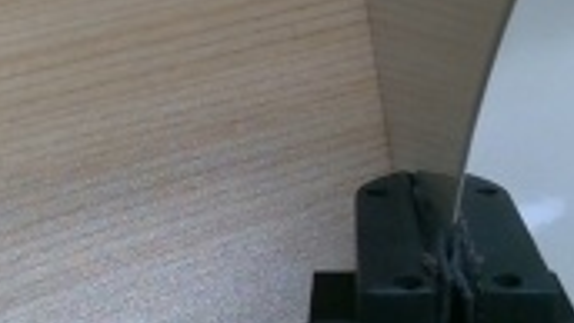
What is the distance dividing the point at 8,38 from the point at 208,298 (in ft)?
0.20

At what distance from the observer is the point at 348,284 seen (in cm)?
8.5

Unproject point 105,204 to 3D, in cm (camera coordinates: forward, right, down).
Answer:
(11.7, -2.8, 0.7)

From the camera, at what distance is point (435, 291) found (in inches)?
2.93

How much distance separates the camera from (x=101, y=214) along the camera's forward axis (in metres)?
0.12

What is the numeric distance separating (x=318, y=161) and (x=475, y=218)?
4.2cm

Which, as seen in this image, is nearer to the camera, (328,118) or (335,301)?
(335,301)

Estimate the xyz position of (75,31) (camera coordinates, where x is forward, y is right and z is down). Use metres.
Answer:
(0.136, -0.038, -0.023)

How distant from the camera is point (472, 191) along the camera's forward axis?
9.3 centimetres

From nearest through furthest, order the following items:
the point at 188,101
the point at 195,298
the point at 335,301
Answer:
the point at 335,301 < the point at 195,298 < the point at 188,101

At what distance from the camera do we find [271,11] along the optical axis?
0.14 metres

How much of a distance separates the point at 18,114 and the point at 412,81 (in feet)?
0.22

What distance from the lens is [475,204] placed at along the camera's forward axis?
89 mm

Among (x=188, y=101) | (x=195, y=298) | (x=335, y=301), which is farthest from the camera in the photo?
(x=188, y=101)

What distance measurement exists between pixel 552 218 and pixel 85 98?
0.08 m

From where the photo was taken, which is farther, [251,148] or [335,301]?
[251,148]

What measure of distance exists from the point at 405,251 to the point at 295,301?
1.26 inches

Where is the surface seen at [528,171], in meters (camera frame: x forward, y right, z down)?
(0.125, 0.043, 0.002)

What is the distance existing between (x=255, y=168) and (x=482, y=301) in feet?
0.19

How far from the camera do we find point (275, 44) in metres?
0.14

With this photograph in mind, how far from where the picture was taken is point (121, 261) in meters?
0.11

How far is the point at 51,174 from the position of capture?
11.9 cm
